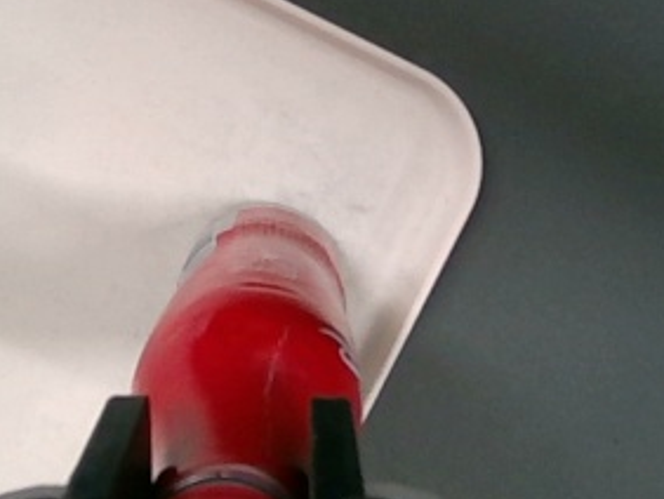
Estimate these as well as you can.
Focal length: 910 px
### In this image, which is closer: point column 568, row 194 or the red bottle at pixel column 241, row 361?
the red bottle at pixel column 241, row 361

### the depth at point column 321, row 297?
roughly 20.8 centimetres

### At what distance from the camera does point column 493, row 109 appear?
roughly 30.7 centimetres

